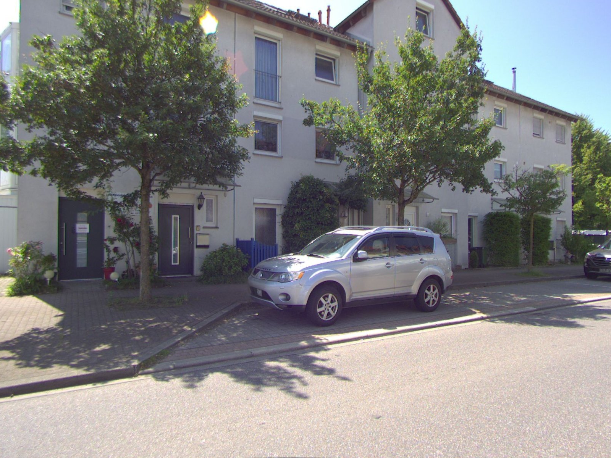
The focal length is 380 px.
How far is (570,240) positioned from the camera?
21483 millimetres

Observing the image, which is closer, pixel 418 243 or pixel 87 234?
pixel 418 243

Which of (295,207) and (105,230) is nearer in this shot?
(105,230)

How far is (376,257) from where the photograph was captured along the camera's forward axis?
23.3 ft

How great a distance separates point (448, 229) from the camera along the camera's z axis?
1676cm

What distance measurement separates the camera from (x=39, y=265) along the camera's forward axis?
815 cm

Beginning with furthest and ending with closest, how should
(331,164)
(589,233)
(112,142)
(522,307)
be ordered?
1. (589,233)
2. (331,164)
3. (522,307)
4. (112,142)

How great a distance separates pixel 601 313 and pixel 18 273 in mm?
12328

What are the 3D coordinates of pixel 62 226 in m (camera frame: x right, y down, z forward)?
(-6.27, -0.06, 9.47)

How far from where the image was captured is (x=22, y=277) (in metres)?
7.93

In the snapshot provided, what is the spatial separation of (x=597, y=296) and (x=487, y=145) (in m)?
5.12

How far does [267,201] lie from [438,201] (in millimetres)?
7826

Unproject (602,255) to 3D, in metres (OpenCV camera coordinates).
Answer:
(10.87, 0.95, 14.20)

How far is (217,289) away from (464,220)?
12.6 metres

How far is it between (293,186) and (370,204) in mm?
3339

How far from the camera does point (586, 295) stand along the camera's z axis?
1018 cm

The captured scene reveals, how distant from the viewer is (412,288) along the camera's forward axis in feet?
25.0

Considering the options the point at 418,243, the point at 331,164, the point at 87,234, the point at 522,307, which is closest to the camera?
the point at 418,243

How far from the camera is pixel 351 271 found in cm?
673

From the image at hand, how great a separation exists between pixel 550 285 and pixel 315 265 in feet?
30.2

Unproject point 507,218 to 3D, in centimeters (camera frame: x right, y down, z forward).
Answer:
(919, -43, 1750)

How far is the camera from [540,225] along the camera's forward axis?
744 inches

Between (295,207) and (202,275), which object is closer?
(202,275)
